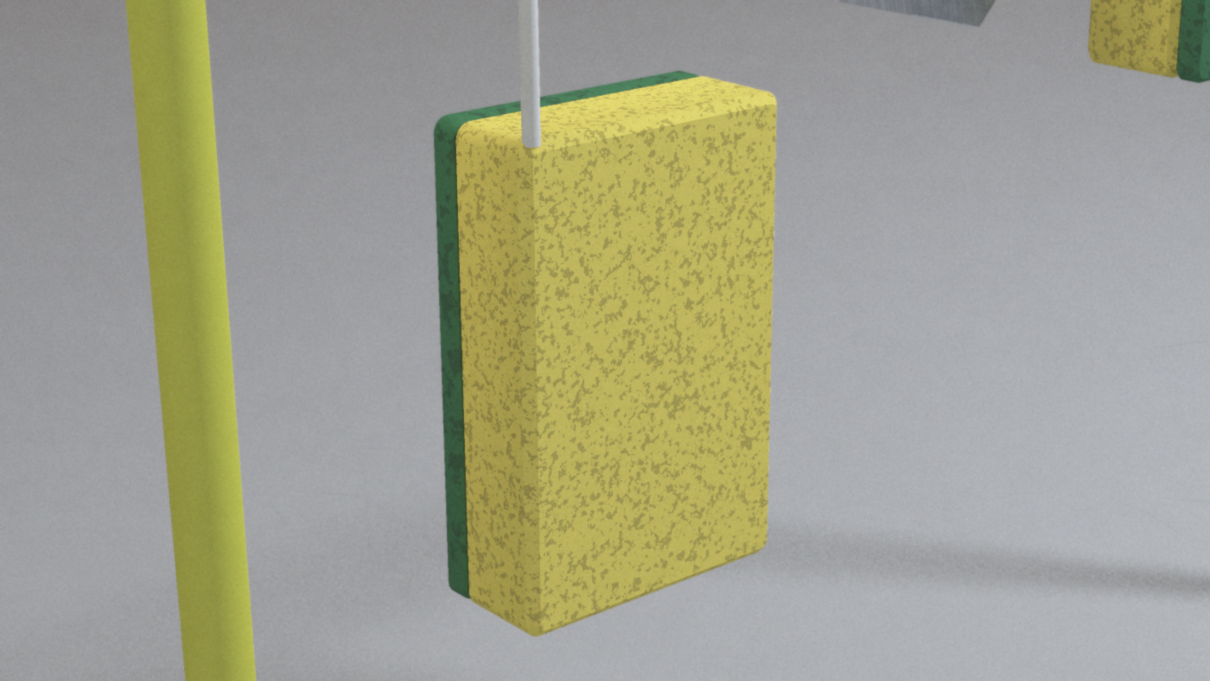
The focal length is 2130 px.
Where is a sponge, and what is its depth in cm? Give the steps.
Location: (605, 342)
Endpoints: (603, 84), (621, 604)
Size in the image = sqrt((621 - 603)^2 + (604 - 84)^2) = 520 px
Physical size ≈ 10.1 cm
Depth = focal length * physical size / size in the image = 2130 * 10.1 / 520 = 41.4 cm
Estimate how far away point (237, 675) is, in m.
0.35
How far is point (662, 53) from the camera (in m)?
1.63
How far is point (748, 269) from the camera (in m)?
0.41
